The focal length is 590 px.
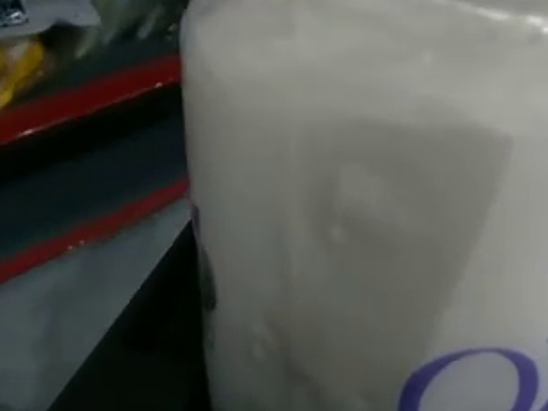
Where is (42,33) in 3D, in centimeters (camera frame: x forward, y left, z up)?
(73.4, 26.3, 20.0)

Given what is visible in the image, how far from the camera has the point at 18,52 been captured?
738 millimetres

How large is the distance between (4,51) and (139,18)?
161 mm

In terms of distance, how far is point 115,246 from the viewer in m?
1.239

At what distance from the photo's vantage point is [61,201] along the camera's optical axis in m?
1.143

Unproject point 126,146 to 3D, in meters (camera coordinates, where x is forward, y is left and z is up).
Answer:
(1.181, 0.272, 0.113)

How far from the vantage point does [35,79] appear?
0.766 metres

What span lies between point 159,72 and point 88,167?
0.386 m

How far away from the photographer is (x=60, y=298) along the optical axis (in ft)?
3.918

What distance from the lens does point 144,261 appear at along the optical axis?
4.064 ft

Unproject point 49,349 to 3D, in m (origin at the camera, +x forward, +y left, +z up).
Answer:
(1.167, 0.401, -0.263)

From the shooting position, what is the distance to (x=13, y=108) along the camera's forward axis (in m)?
0.782

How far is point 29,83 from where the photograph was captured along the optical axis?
0.766m

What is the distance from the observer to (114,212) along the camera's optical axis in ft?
3.788
